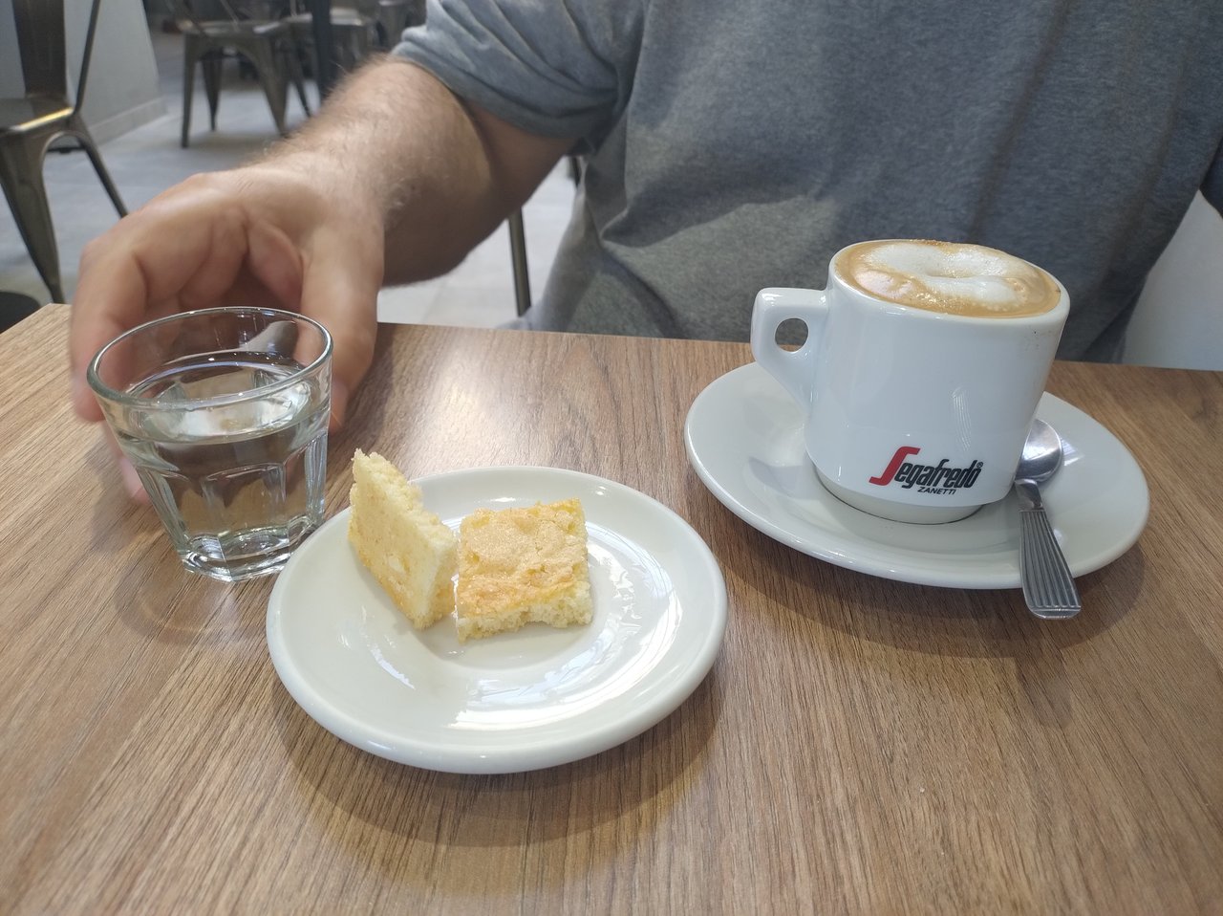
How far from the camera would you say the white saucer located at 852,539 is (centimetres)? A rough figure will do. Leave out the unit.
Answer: 36
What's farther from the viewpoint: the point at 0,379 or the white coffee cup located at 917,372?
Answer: point at 0,379
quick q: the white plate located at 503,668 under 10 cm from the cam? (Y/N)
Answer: N.
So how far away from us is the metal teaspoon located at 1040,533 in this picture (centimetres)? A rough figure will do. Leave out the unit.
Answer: 35
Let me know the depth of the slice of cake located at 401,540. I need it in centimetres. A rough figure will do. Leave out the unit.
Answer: 32
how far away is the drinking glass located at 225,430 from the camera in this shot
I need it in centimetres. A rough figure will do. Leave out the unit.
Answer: 34
